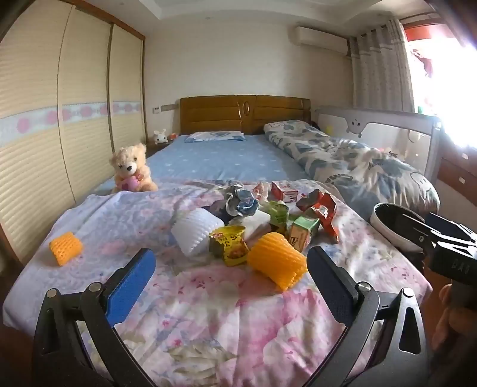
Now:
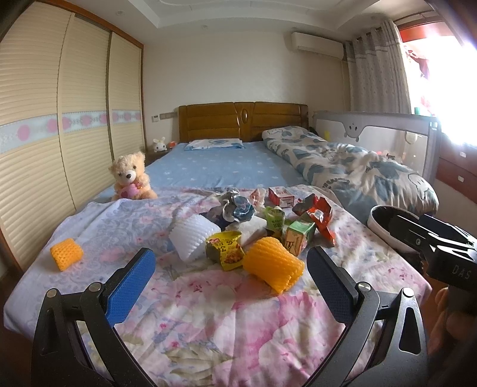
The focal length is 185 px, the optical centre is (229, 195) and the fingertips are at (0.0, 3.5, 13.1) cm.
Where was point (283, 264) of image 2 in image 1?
[288, 261]
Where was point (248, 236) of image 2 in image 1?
[252, 230]
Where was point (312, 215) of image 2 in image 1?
[317, 211]
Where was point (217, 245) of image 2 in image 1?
[221, 240]
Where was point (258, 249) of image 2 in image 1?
[262, 245]
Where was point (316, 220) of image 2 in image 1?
[321, 216]
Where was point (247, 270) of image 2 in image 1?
[251, 266]
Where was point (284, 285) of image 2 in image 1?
[289, 282]
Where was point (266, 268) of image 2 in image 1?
[270, 265]
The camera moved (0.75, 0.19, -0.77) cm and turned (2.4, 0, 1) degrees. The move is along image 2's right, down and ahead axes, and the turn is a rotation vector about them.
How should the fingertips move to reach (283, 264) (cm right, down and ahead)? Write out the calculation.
Same point in image 1: (288, 261)
Lens distortion: small
Without the rotation = (288, 261) rotated by (-2.4, 0, -1) degrees = (290, 269)
Parallax in x = 290 - 283 = 7 px, too small to triangulate
Depth ~ 22.2 cm
Right of the camera ~ 6.9 cm
Down from the camera ~ 9.1 cm
From the fingertips = (right, down, depth) - fingertips = (6.9, 9.1, 22.2) - (0.0, 3.5, 13.1) = (6.9, 5.6, 9.1) cm
Between the fingers? no
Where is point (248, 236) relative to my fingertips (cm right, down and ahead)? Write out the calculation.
Same point in image 1: (252, 230)
Lens distortion: small
Without the rotation = (252, 230) rotated by (-2.4, 0, -1) degrees = (253, 238)
Parallax in x = 253 - 248 = 5 px, too small to triangulate
Depth ~ 33.3 cm
Right of the camera = (x - centre x) * depth / focal length = (248 - 229) * 33.3 / 185 = 3.4 cm
Down from the camera = (y - centre y) * depth / focal length = (236 - 195) * 33.3 / 185 = 7.4 cm
From the fingertips = (right, down, depth) - fingertips = (3.4, 7.4, 33.3) - (0.0, 3.5, 13.1) = (3.4, 3.9, 20.2) cm
Between the fingers? no
